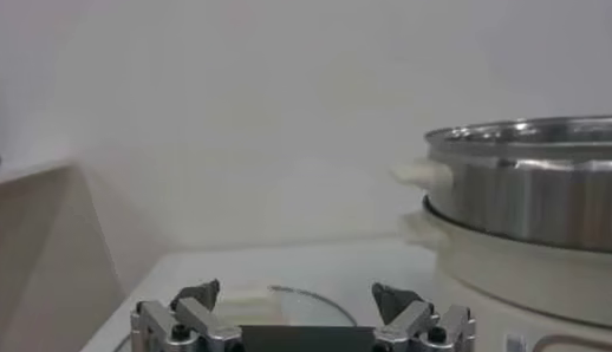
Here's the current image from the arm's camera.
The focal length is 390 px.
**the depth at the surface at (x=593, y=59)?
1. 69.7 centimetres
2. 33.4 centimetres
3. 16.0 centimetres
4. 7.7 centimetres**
1.

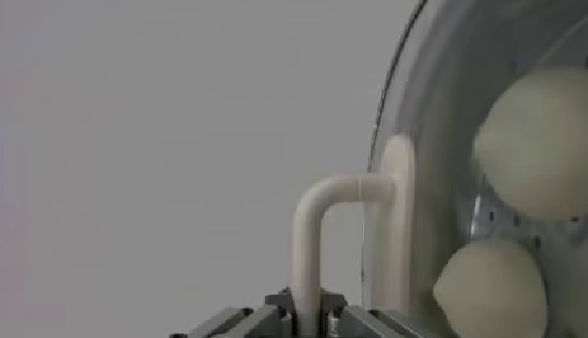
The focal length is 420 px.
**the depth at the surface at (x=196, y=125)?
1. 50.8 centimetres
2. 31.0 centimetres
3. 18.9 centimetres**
1.

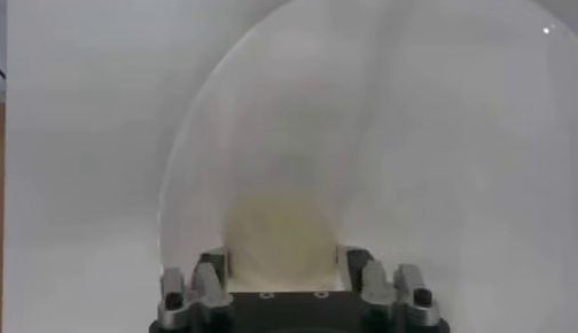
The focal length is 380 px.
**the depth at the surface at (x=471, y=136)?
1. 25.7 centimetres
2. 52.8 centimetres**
1.

